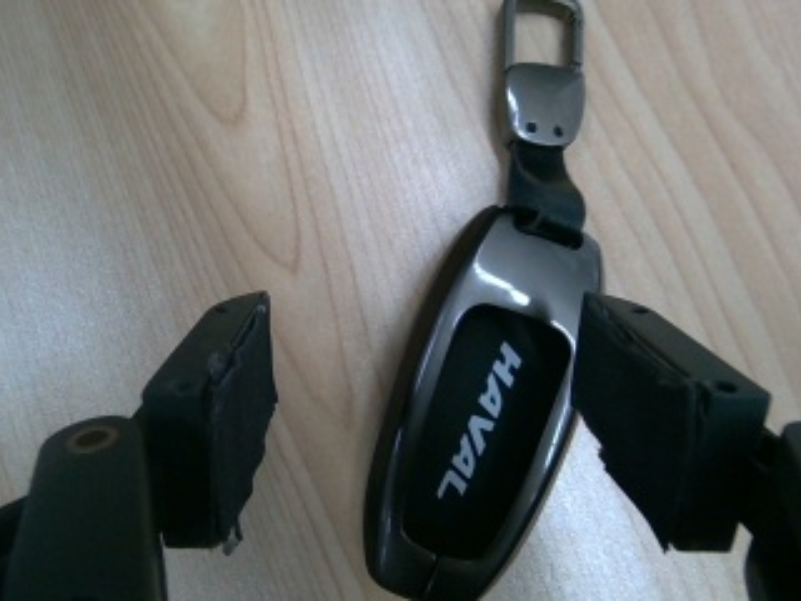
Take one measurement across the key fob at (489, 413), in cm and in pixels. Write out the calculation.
Actual size ≈ 3.9 cm
Endpoints: (395, 382), (566, 439)
Size in pixels = √((566 − 395)² + (439 − 382)²) = 180 px
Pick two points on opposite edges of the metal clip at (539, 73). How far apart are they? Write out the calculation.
Actual size ≈ 1.9 cm
Endpoints: (507, 74), (582, 72)
Size in pixels = √((582 − 507)² + (74 − 72)²) = 75 px
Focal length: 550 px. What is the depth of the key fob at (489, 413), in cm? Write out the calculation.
Distance from the camera = focal length × actual size ÷ size in pixels = 550 × 3.9 ÷ 180 = 11.9 cm
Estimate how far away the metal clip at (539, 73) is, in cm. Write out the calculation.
Distance from the camera = focal length × actual size ÷ size in pixels = 550 × 1.9 ÷ 75 = 13.9 cm
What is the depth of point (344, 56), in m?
0.139
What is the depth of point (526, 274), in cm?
11.7
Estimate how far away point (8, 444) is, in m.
0.127
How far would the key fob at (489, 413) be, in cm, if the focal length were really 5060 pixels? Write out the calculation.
Distance from the camera = focal length × actual size ÷ size in pixels = 5060 × 3.9 ÷ 180 = 109.6 cm
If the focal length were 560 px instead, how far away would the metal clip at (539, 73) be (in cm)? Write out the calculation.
Distance from the camera = focal length × actual size ÷ size in pixels = 560 × 1.9 ÷ 75 = 14.2 cm
